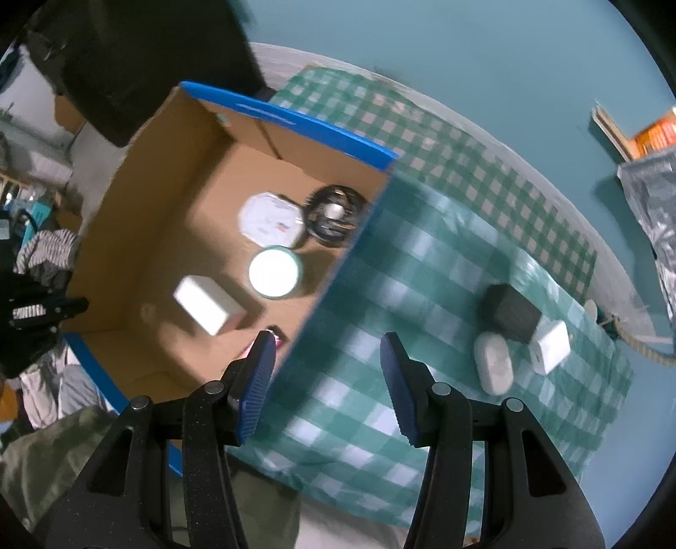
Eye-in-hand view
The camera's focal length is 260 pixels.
Operator: What's farther from the viewpoint: the surface at column 230, row 179 or the surface at column 340, row 198? Answer in JSON.
Robot: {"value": "surface at column 230, row 179"}
Operator: Figure out whether the surface at column 338, row 373 or the surface at column 510, row 294 is nearer the camera. Answer in JSON.
Robot: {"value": "surface at column 510, row 294"}
Operator: What's the length of the vector from the surface at column 230, row 179 to the surface at column 338, row 373 in centimetres? Answer in JSON.
Robot: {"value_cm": 25.0}
Operator: Looking at this photo, what's the depth of the surface at column 137, row 140 in centimetres? Answer in JSON.
Robot: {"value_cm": 17.7}
Operator: Find the depth of the surface at column 333, row 348. [centimetres] Answer in JSON.
Robot: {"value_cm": 25.7}
